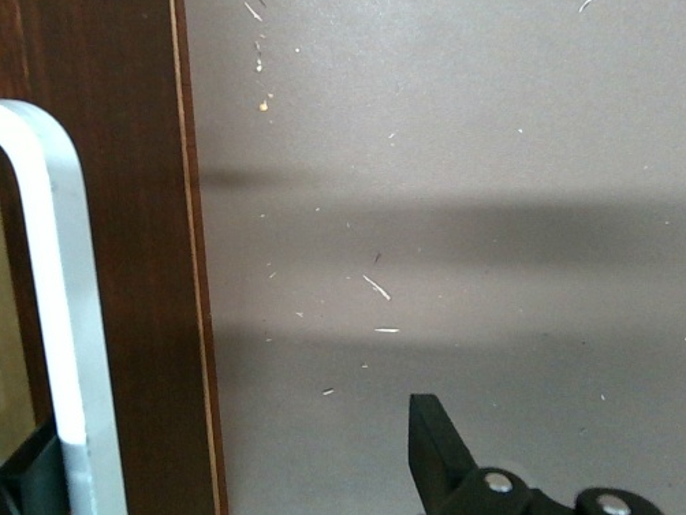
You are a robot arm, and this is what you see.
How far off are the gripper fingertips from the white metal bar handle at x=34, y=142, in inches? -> 4.0 in
